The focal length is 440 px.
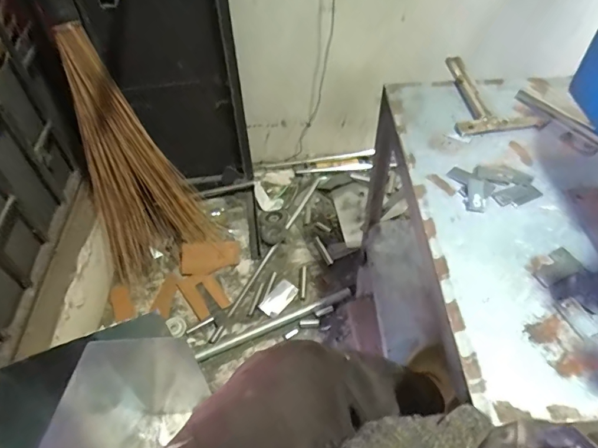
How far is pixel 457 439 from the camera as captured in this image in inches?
12.41

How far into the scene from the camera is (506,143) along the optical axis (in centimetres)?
69.2

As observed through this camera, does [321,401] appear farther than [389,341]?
No

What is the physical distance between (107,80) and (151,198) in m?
0.325

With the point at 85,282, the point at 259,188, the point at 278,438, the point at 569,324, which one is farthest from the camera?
the point at 259,188

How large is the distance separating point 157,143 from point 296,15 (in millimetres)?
516

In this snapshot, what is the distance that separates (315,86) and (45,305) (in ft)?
2.800

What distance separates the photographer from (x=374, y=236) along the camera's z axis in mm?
1067

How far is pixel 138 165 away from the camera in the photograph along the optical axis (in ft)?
3.596

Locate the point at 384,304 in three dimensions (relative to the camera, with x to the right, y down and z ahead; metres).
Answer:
(0.189, 0.177, 0.962)

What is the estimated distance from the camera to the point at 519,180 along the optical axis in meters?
0.634

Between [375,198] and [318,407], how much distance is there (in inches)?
26.12

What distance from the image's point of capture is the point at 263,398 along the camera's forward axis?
38.9 cm

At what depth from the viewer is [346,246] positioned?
46.77 inches

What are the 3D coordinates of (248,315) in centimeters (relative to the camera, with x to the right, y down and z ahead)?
(-12.4, 22.5, 107.3)

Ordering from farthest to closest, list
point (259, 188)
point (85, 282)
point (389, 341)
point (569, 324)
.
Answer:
point (259, 188) > point (85, 282) > point (389, 341) > point (569, 324)

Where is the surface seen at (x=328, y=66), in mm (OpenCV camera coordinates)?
(79, -416, 1151)

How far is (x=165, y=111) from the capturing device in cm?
112.3

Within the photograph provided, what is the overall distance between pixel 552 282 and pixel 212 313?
2.535ft

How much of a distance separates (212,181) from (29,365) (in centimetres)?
71.5

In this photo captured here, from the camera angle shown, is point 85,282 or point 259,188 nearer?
point 85,282

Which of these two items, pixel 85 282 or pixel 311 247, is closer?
pixel 85 282

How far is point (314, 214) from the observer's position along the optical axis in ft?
4.091
